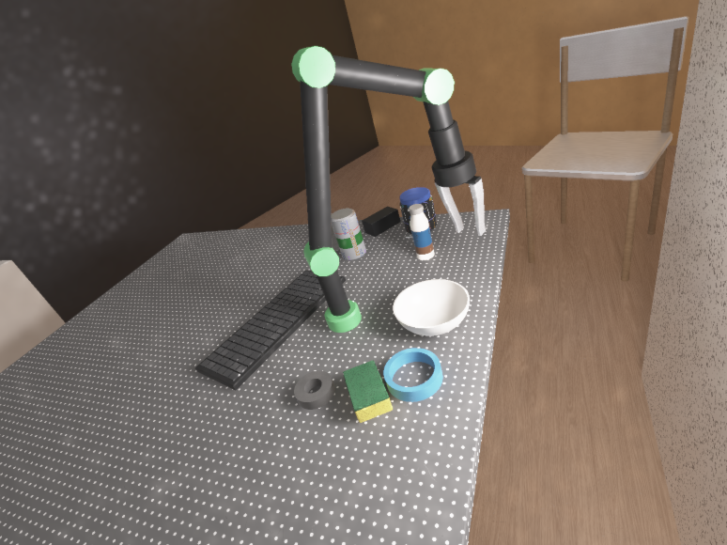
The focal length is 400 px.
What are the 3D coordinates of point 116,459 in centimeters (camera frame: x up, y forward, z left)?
(-32.0, 70.0, 42.5)

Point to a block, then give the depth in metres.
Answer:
(380, 221), 1.124 metres

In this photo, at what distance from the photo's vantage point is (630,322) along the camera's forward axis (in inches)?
56.35

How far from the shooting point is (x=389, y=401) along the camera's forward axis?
0.621 meters

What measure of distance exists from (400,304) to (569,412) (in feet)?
2.555

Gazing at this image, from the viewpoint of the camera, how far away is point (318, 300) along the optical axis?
3.008 feet

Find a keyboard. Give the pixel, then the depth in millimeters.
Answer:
[264,332], 864 millimeters

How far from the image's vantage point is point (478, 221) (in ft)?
2.640

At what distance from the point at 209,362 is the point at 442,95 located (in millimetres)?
672

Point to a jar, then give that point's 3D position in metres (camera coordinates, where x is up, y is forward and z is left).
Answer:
(417,198), at (0.186, 1.020, -0.137)

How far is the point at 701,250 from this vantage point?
29.19 inches

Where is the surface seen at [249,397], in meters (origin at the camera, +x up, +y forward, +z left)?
(-0.228, 0.738, 0.207)

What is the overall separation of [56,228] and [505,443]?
8.574 ft

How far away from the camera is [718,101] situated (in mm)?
657

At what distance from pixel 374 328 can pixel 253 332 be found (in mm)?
268

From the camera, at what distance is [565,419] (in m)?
1.198

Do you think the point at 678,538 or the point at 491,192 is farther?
the point at 491,192

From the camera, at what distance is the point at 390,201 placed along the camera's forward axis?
2.867m

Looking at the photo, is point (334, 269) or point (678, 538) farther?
point (678, 538)

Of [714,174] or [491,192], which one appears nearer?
[714,174]

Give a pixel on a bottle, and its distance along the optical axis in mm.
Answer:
(421, 232), 927 mm
